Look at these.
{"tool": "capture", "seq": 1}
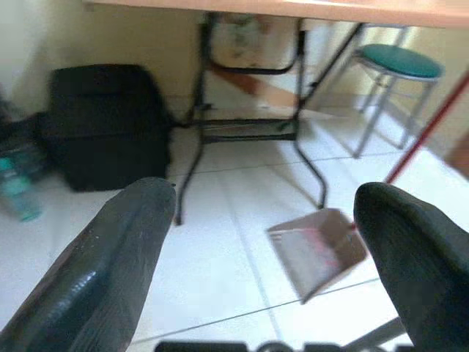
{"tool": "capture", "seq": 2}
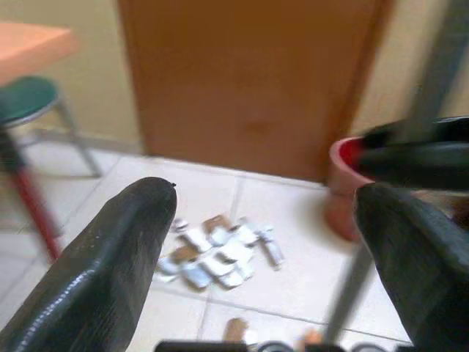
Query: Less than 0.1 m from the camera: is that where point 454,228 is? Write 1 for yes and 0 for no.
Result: 1
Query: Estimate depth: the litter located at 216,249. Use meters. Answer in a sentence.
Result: Measured from the camera, the litter located at 216,249 is 0.960 m away.
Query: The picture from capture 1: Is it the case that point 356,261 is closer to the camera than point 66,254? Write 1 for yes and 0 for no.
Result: 0
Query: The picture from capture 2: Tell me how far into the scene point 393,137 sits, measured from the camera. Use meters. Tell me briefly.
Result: Point 393,137 is at a depth of 0.168 m.
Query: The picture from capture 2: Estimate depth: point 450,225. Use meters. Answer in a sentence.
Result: Relative to the camera, point 450,225 sits at a depth of 0.067 m.
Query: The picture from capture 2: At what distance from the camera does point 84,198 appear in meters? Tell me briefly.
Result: From the lens, point 84,198 is about 1.121 m away.
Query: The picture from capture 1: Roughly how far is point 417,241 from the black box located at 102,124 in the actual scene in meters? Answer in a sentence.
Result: The real-world distance between point 417,241 and the black box located at 102,124 is approximately 0.987 m.
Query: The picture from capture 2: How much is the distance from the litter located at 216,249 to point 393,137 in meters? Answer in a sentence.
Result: The straight-line distance between the litter located at 216,249 and point 393,137 is 0.847 m.
